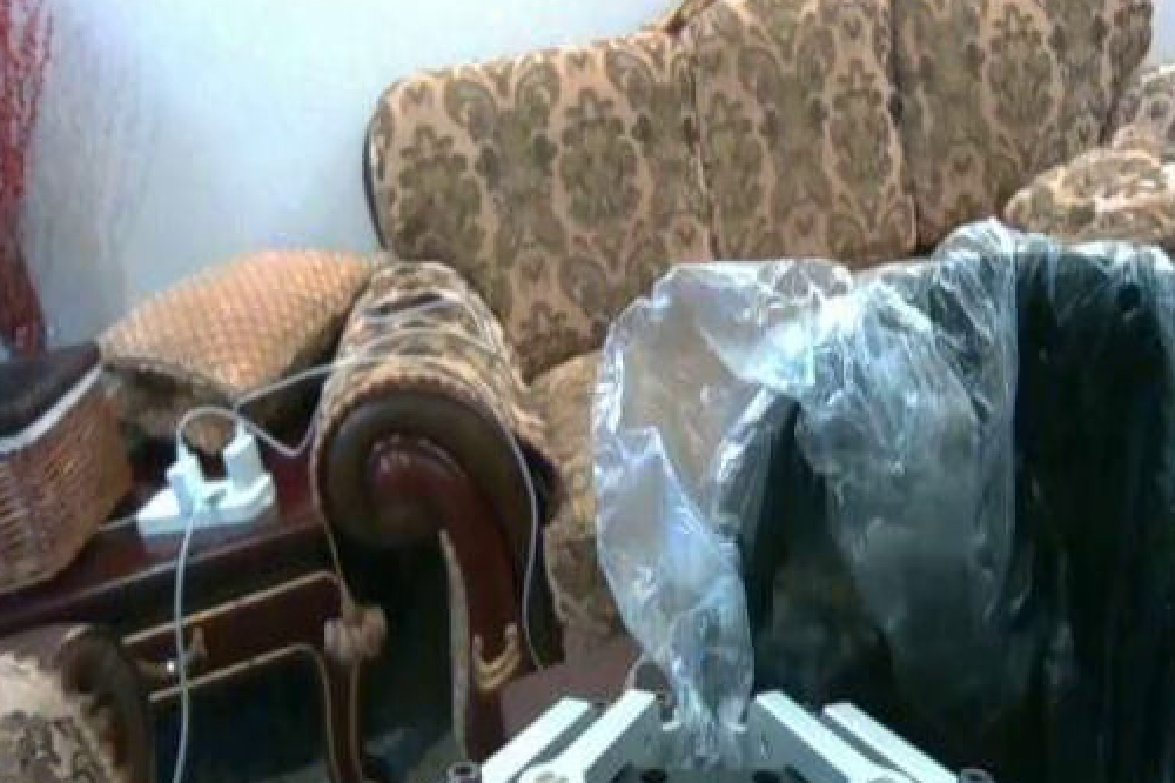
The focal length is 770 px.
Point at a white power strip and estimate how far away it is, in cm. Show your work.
Location: (229, 502)
Opposite edges: (138, 514), (261, 468)
Span in the image = sqrt((261 - 138)^2 + (514 - 468)^2) = 131 px
True span ≈ 20.8 cm
Distance from the camera = focal length * true span / span in the image = 770 * 20.8 / 131 = 122.3 cm
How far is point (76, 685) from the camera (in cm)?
79.4
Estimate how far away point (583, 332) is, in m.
1.741
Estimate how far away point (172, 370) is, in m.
1.412
